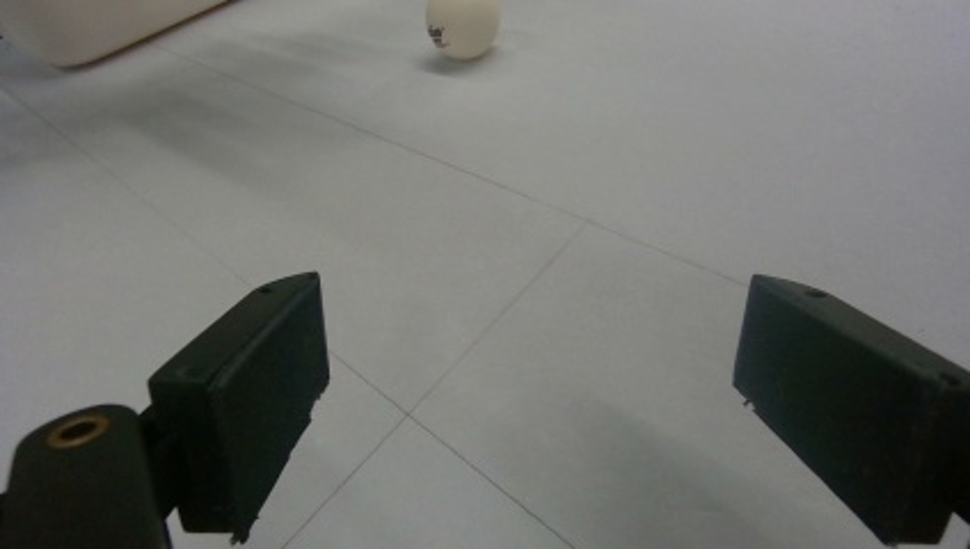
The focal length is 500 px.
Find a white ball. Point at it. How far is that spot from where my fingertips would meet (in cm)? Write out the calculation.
Where the fingertips would meet: pixel (523, 312), depth ≈ 11.2 cm
White ball: pixel (470, 30), depth ≈ 25.5 cm
Forward = object depth − fingertip depth = 25.5 − 11.2 = 14.3 cm
Right of the fingertips ≈ -1.6 cm
Down from the fingertips ≈ -13.4 cm
Total distance = √(forward² + right² + down²) = √(14.3² + (-1.6)² + (-13.4)²) = 19.7 cm
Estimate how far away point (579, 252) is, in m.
0.171
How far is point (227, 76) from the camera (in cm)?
30.9
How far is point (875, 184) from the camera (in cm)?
17.3
